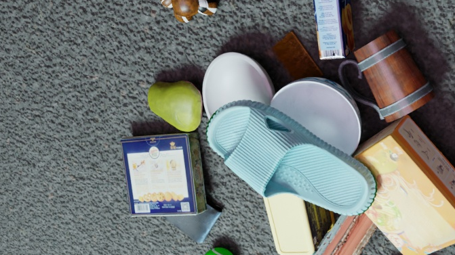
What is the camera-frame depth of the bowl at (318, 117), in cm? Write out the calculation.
Opposite edges: (277, 91), (358, 145)
Physical size across the line of sight ≈ 14.8 cm
Size in pixels = √((358 − 277)² + (145 − 91)²) = 97 px
Focal length ≈ 620 px
Distance from the camera = focal length × physical size / size in pixels = 620 × 14.8 / 97 = 94.6 cm
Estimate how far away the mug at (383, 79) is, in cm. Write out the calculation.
Opposite edges: (363, 46), (405, 115)
Physical size across the line of sight ≈ 11.8 cm
Size in pixels = √((405 − 363)² + (115 − 46)²) = 81 px
Distance from the camera = focal length × physical size / size in pixels = 620 × 11.8 / 81 = 90.3 cm
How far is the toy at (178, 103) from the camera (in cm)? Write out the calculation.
Opposite edges: (148, 106), (203, 106)
Physical size across the line of sight ≈ 9.2 cm
Size in pixels = 203 − 148 = 55 px
Distance from the camera = focal length × physical size / size in pixels = 620 × 9.2 / 55 = 103.7 cm
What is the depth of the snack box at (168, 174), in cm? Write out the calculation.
Opposite edges: (125, 173), (203, 173)
Physical size across the line of sight ≈ 14.0 cm
Size in pixels = 203 − 125 = 78 px
Distance from the camera = focal length × physical size / size in pixels = 620 × 14.0 / 78 = 111.3 cm
